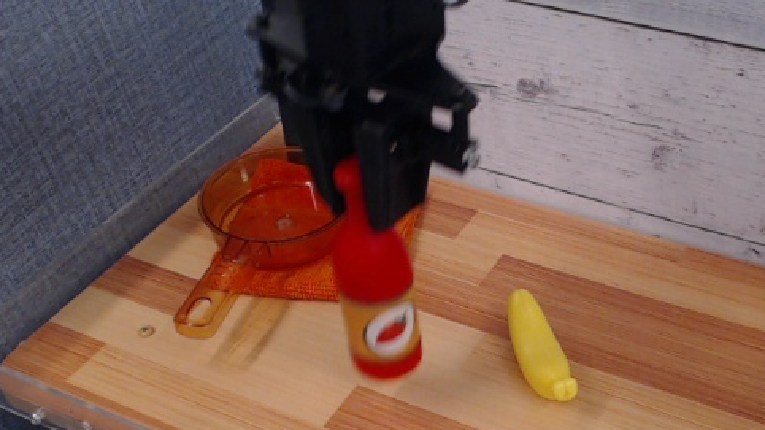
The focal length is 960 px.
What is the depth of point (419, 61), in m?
0.335
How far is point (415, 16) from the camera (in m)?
0.334
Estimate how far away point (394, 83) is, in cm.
32.5
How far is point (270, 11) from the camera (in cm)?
36.2
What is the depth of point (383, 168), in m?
0.344
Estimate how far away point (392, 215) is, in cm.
36.3
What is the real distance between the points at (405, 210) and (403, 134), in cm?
4.2
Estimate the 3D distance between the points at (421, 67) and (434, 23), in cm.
2.3
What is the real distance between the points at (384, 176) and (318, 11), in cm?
5.9
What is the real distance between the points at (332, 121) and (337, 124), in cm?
0.3
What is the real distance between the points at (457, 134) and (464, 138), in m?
0.004
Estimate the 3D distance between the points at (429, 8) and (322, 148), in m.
0.065
